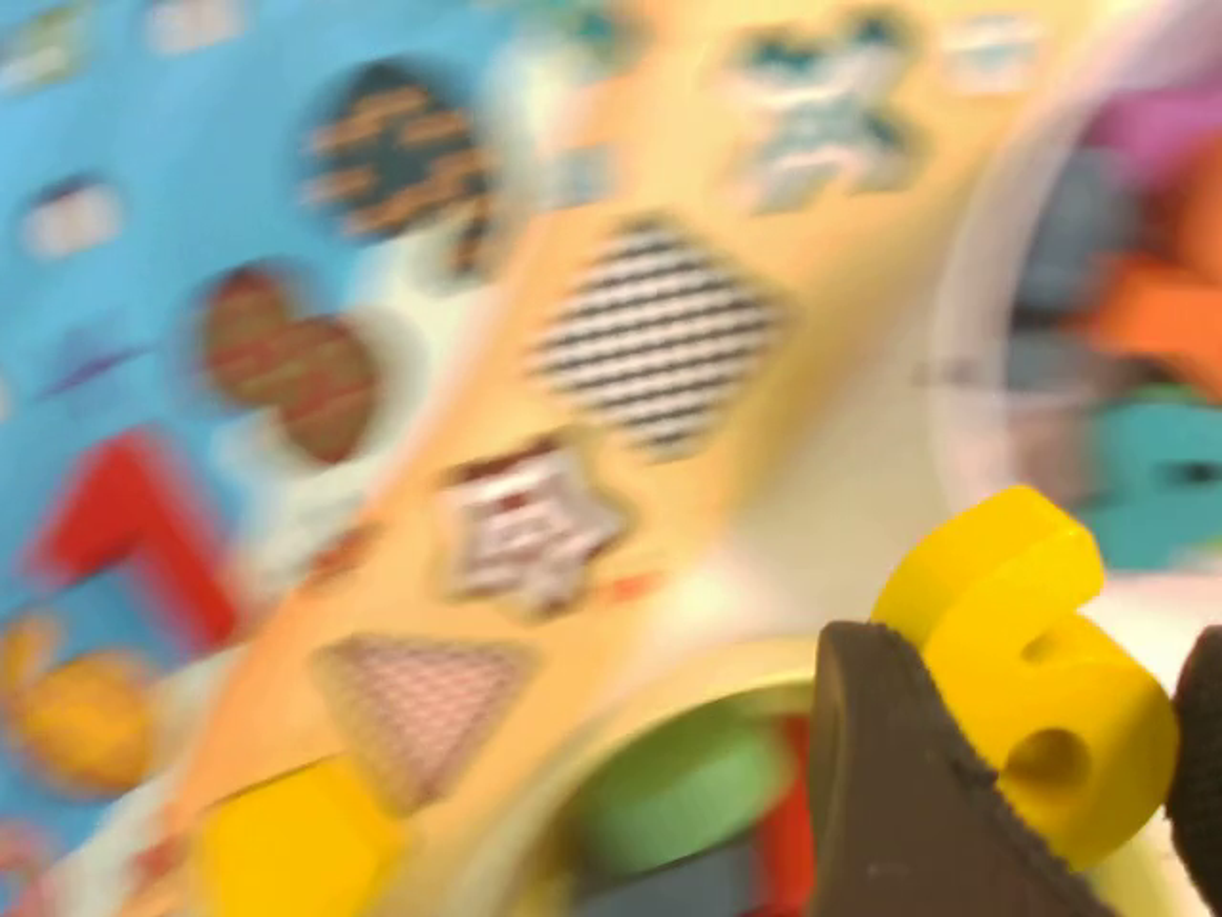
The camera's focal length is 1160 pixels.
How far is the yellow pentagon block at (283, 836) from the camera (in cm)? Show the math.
Actual span ≈ 3.9 cm
Endpoints: (199, 836), (403, 836)
Span in the image = 403 - 199 = 204 px
Distance from the camera = focal length · actual span / span in the image = 1160 · 3.9 / 204 = 22.2 cm
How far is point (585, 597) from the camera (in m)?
0.214
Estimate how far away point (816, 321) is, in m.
0.205
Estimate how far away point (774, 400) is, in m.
0.208
